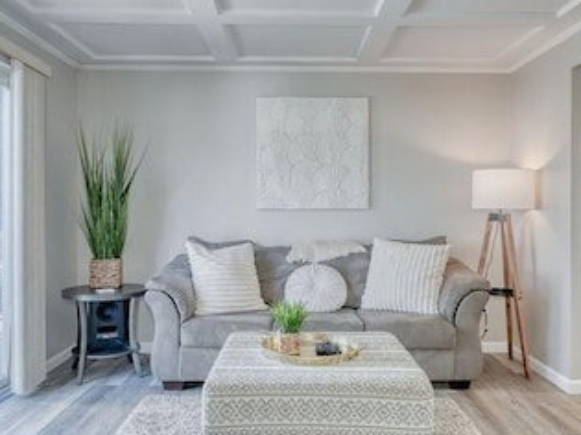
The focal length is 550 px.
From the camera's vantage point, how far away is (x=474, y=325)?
3.73 m

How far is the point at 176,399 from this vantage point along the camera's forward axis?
353cm

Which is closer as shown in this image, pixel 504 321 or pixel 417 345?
pixel 417 345

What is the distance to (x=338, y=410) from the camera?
236 centimetres

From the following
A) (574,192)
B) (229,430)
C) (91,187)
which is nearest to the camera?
(229,430)

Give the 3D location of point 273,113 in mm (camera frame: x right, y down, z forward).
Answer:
(-138, -890, 4639)

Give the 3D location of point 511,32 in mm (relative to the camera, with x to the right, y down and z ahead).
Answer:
(1536, -1286, 3731)

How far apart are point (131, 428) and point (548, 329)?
2.95m

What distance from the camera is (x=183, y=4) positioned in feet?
10.8

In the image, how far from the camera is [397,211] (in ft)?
15.4

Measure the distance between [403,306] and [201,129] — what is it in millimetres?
2235

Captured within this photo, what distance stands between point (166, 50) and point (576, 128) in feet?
9.93

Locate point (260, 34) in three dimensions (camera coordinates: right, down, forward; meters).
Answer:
(-0.20, -1.29, 3.82)

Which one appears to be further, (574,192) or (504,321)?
(504,321)

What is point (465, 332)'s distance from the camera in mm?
3713

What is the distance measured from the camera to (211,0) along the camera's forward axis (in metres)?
3.13

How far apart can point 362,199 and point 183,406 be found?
222 cm

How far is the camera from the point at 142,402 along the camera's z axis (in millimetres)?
3465

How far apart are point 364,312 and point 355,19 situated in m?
2.01

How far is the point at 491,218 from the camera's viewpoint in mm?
4407

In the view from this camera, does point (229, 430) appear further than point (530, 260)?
No

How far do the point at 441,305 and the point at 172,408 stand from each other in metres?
1.92

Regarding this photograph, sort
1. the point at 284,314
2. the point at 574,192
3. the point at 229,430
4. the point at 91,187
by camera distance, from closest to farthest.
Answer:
the point at 229,430
the point at 284,314
the point at 574,192
the point at 91,187
